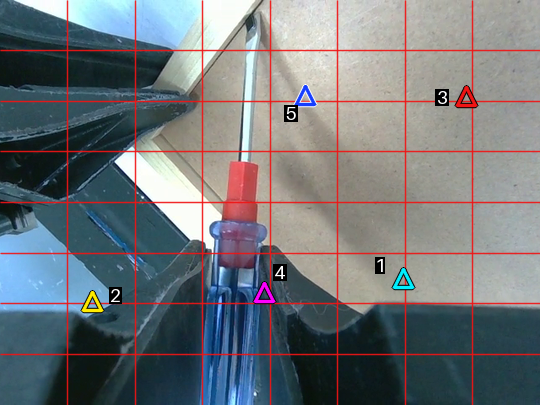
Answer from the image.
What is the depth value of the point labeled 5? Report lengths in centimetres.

approximately 15.9 cm

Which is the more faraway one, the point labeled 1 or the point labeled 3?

the point labeled 1

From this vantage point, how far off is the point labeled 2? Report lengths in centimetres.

approximately 35.9 cm

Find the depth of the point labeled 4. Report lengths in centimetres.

approximately 9.0 cm

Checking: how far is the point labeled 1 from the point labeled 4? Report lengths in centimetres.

approximately 12.2 cm

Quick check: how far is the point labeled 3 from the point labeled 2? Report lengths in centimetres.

approximately 36.4 cm

